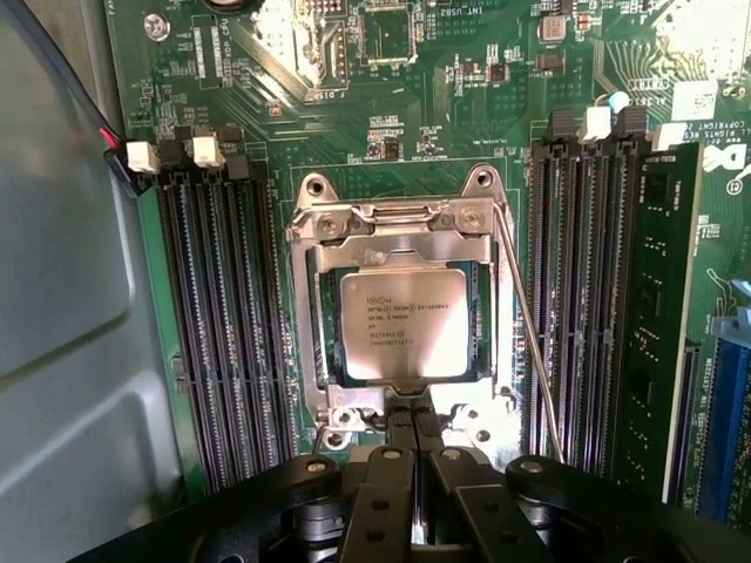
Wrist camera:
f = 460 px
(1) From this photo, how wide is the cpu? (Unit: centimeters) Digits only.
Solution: 4.4
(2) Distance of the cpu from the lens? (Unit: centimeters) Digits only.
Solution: 15.8
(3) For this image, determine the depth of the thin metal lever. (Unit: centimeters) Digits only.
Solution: 16.3
